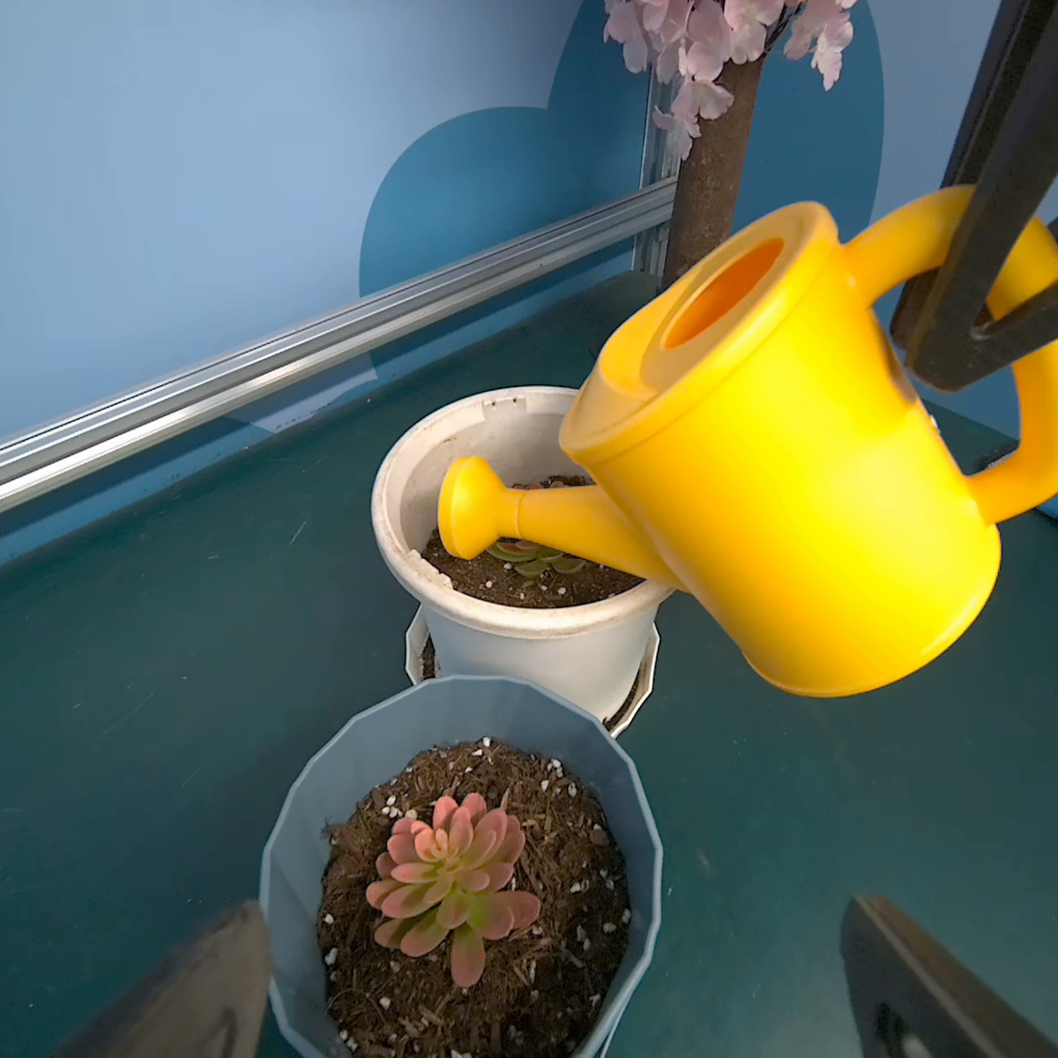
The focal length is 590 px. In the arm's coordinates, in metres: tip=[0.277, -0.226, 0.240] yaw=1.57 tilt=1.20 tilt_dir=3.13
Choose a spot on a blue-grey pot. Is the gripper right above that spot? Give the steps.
Blue-grey pot: at (458, 707)
Spot straight below the gripper: (551, 1025)
Gap right in the image: about -0.040 m
Gap up in the image: about 0.103 m
Image right, in the arm's axes = (cos(yaw), sin(yaw)) = (cos(1.57), sin(1.57)) = (0.001, 1.000)
Image up, in the arm's axes = (-sin(yaw), cos(yaw)) = (-1.000, 0.001)
Move = gap right * image right + gap up * image up = -0.040 * (0.001, 1.000) + 0.103 * (-1.000, 0.001) = (-0.103, -0.040) m
Target = tip + move = (0.277, -0.226) + (-0.103, -0.040) = (0.174, -0.266) m
Length of the move = sqrt((-0.103)^2 + (-0.040)^2) = 0.110 m
Lined up (within 0.02 m)? 0.110 >= 0.02, so no
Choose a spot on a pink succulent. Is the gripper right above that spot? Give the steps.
Pink succulent: at (447, 861)
Spot straight below the gripper: (551, 1025)
Gap right in the image: about -0.039 m
Gap up in the image: about 0.046 m
Image right, in the arm's axes = (cos(yaw), sin(yaw)) = (cos(1.57), sin(1.57)) = (0.001, 1.000)
Image up, in the arm's axes = (-sin(yaw), cos(yaw)) = (-1.000, 0.001)
Move = gap right * image right + gap up * image up = -0.039 * (0.001, 1.000) + 0.046 * (-1.000, 0.001) = (-0.046, -0.039) m
Target = tip + move = (0.277, -0.226) + (-0.046, -0.039) = (0.231, -0.265) m
Length of the move = sqrt((-0.046)^2 + (-0.039)^2) = 0.060 m
Lined up (within 0.02 m)? 0.060 >= 0.02, so no
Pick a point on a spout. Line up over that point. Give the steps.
Spout: at (570, 519)
Spot straight below the gripper: (551, 1025)
Gap right in the image: about 0.007 m
Gap up in the image: about 0.142 m
Image right, in the arm's axes = (cos(yaw), sin(yaw)) = (cos(1.57), sin(1.57)) = (0.001, 1.000)
Image up, in the arm's axes = (-sin(yaw), cos(yaw)) = (-1.000, 0.001)
Move = gap right * image right + gap up * image up = 0.007 * (0.001, 1.000) + 0.142 * (-1.000, 0.001) = (-0.142, 0.007) m
Target = tip + move = (0.277, -0.226) + (-0.142, 0.007) = (0.135, -0.219) m
Length of the move = sqrt((-0.142)^2 + 0.007^2) = 0.142 m
Lined up before the move (within 0.02 m)? 0.142 >= 0.02, so no
